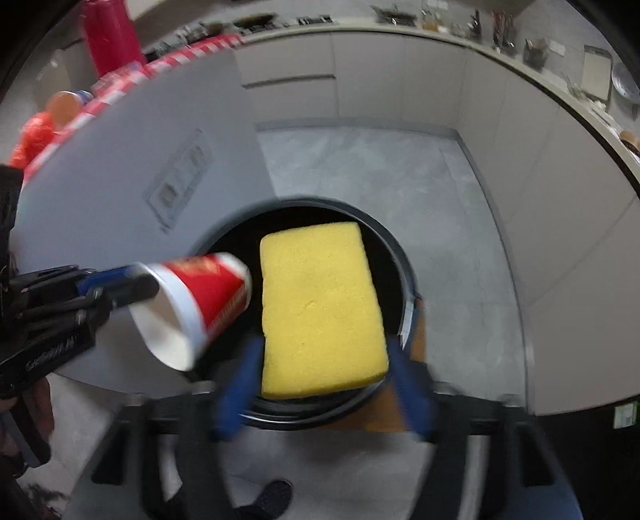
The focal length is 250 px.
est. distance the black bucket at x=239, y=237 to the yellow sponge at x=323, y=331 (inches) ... 8.6
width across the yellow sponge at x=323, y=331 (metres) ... 0.057
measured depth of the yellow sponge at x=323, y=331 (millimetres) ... 109
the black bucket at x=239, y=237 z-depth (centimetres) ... 28.7
